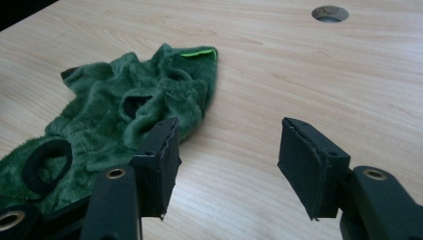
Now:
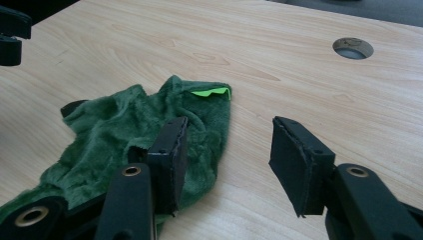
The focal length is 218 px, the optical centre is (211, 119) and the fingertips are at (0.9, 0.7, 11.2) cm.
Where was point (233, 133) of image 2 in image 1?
[220, 88]
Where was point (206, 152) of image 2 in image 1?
[193, 94]
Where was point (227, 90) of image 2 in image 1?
[213, 51]
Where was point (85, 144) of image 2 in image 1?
[84, 101]
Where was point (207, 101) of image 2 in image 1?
[194, 60]
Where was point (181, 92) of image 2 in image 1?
[171, 56]
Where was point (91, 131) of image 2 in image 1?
[89, 90]
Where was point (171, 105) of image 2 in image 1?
[162, 69]
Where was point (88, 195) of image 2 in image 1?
[88, 137]
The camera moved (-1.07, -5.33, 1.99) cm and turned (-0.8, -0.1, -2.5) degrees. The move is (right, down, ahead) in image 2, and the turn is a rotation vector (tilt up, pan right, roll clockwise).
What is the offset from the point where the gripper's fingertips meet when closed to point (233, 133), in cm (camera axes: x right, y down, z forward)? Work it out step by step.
Match in image 1: (220, 88)
Lens distortion: small
Corrected for the turn = (220, 88) rotated by (0.8, 0.1, 2.5) degrees = (222, 85)
Disparity in y = 85 - 133 = -48 px
Pixels from centre = 85 - 119 = -34 px
Depth = (focal length · move down - pixels from centre · move ahead) / disparity = (218 · (-5.33) - (-34) · 1.99) / (-48) = (-1161.94 - (-67.66)) / (-48) = -1094.28 / (-48) = 22.8 cm
Right of the camera = (x - centre x) · depth / focal length = (233 - 211) · 22.8 / 218 = 2.3 cm
Down from the camera = (y - centre y) · depth / focal length = (133 - 119) · 22.8 / 218 = 1.5 cm
Offset = (right, down, depth) - fingertips = (2.3, 1.5, 22.8) - (0.9, 0.7, 11.2) = (1.4, 0.8, 11.6) cm
Between the fingers? no
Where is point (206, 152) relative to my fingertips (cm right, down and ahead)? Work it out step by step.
Match in image 1: (193, 94)
Lens distortion: small
Corrected for the turn = (193, 94) rotated by (0.8, 0.1, 2.5) degrees = (195, 90)
Disparity in y = 90 - 152 = -62 px
Pixels from centre = 90 - 119 = -29 px
Depth = (focal length · move down - pixels from centre · move ahead) / disparity = (218 · (-5.33) - (-29) · 1.99) / (-62) = (-1161.94 - (-57.71)) / (-62) = -1104.23 / (-62) = 17.8 cm
Right of the camera = (x - centre x) · depth / focal length = (206 - 211) · 17.8 / 218 = -0.4 cm
Down from the camera = (y - centre y) · depth / focal length = (152 - 119) · 17.8 / 218 = 2.7 cm
Offset = (right, down, depth) - fingertips = (-0.4, 2.7, 17.8) - (0.9, 0.7, 11.2) = (-1.3, 2.0, 6.6) cm
Between the fingers? no
